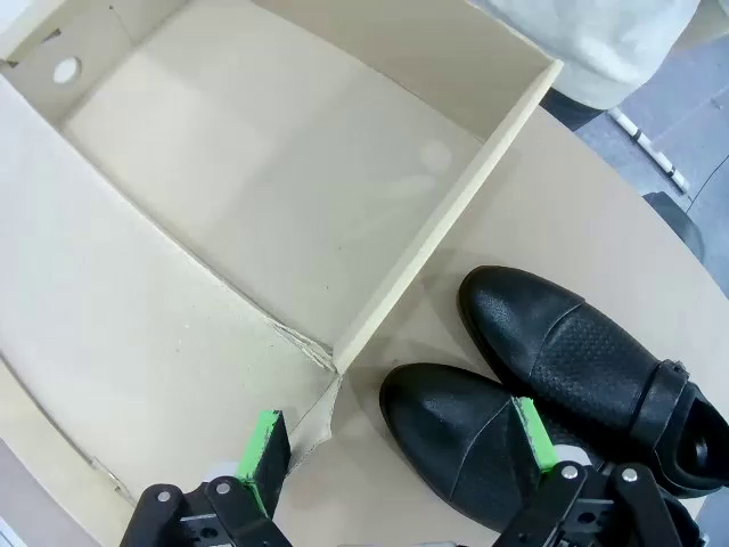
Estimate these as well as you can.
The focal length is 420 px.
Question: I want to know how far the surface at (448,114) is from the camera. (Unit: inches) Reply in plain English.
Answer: The distance between the lens and the surface at (448,114) is 11.0 in.

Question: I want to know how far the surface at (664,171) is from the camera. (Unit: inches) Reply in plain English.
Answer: The distance between the lens and the surface at (664,171) is 49.8 in.

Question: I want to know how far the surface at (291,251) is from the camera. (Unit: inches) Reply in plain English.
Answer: The distance between the lens and the surface at (291,251) is 10.5 in.

